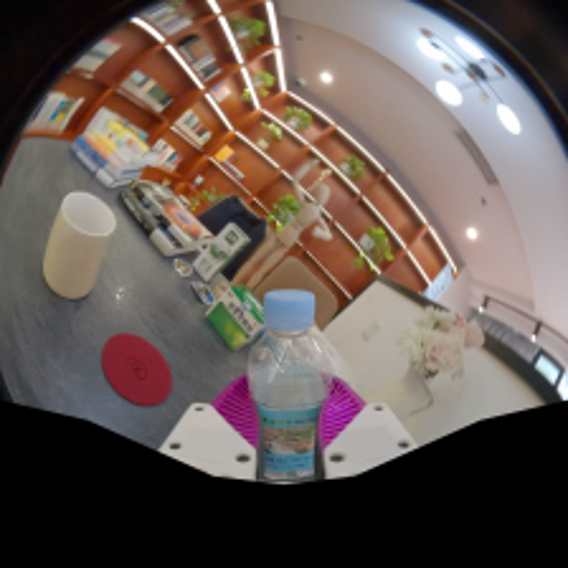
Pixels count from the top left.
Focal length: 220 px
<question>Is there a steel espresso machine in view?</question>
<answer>no</answer>
